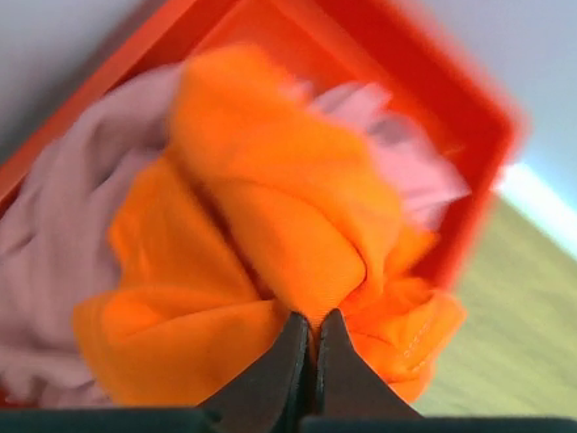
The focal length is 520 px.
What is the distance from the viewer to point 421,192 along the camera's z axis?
14.53 inches

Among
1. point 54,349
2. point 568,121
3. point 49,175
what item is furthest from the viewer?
point 568,121

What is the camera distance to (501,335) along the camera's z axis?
1.647 ft

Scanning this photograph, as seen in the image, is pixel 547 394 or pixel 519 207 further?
pixel 519 207

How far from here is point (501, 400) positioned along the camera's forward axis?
1.587ft

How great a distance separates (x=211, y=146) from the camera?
0.547 ft

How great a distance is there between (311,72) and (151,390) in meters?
0.381

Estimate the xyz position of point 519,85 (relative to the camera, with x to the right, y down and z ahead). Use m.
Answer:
(0.222, -0.125, 0.481)

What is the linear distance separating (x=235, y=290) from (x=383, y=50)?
38.4cm

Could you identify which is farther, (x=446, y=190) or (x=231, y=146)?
(x=446, y=190)

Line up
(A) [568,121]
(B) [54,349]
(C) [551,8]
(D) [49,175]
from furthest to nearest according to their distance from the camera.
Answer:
1. (A) [568,121]
2. (C) [551,8]
3. (D) [49,175]
4. (B) [54,349]

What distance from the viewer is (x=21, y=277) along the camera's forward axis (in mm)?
278

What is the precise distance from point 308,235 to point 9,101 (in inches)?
9.63

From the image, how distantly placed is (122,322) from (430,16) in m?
0.424

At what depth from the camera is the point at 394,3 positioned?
1.453ft

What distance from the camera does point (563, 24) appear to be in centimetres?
41.2

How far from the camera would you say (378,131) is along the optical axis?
394mm

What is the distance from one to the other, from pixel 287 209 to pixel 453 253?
0.291 m

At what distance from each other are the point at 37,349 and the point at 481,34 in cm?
42.7

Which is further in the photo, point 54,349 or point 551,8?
point 551,8

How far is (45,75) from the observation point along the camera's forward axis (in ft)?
1.092

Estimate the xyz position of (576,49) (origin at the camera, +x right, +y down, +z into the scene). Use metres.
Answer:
(0.244, -0.142, 0.421)

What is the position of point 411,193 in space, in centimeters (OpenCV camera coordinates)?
(8.9, -1.6, 36.7)
